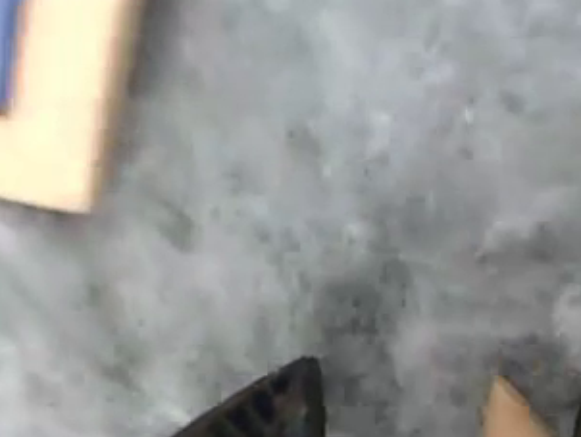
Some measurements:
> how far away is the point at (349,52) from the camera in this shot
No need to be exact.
0.11 metres
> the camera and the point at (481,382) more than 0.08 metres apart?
Yes
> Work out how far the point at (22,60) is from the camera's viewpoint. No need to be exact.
0.10 metres
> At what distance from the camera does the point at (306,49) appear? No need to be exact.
0.11 metres
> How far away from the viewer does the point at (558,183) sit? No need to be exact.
0.11 metres
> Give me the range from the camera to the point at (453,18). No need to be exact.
0.11 metres
